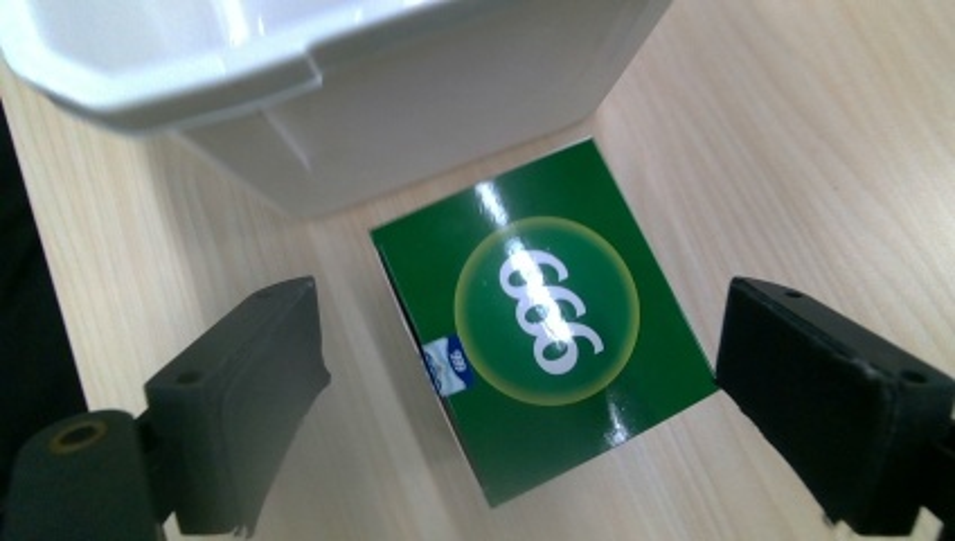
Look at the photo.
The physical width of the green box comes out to 7 cm.
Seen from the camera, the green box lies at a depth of 14 cm.
